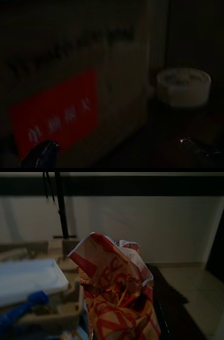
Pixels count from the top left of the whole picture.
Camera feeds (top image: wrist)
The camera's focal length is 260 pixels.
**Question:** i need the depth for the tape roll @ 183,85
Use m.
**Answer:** 0.449 m.

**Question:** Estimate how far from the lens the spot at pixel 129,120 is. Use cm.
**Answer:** I'd say 34.8 cm.

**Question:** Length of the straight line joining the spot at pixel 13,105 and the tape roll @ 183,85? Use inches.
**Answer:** Looks like 12.4 in.

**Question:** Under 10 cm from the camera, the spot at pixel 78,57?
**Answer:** no

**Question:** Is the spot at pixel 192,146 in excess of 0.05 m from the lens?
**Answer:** yes

